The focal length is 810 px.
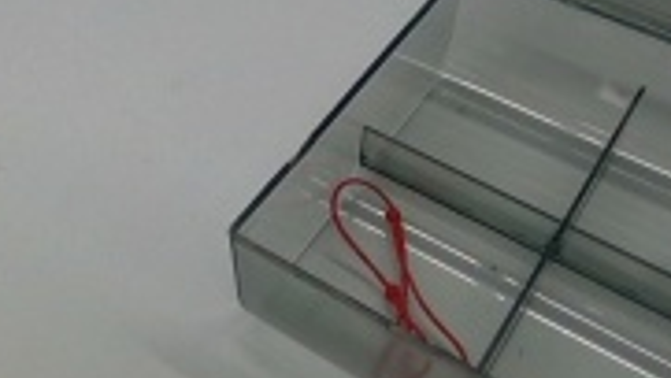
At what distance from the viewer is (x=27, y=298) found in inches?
8.64

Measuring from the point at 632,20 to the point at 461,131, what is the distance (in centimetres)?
5.8

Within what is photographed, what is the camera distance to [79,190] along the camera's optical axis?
244 millimetres

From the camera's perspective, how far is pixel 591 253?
8.58 inches

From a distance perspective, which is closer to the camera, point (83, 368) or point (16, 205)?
point (83, 368)

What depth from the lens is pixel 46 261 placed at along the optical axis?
227 millimetres

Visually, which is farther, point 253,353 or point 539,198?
point 539,198

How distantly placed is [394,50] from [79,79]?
115 mm

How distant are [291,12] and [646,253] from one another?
14.7 centimetres

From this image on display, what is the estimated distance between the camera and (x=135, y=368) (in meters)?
0.209

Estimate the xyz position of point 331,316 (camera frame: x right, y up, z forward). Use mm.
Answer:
(-1, -29, 183)

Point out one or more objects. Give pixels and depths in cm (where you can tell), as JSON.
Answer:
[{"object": "box", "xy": [661, 205], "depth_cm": 25.1}, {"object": "thin red looped tie", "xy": [391, 268]}]

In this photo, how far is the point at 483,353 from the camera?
0.686 ft

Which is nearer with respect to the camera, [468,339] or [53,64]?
[468,339]

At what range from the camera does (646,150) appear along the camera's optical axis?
10.35 inches

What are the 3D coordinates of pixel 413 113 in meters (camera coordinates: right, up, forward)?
(0.024, 0.024, 0.267)

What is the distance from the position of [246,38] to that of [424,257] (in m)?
0.110

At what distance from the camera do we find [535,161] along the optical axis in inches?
10.21
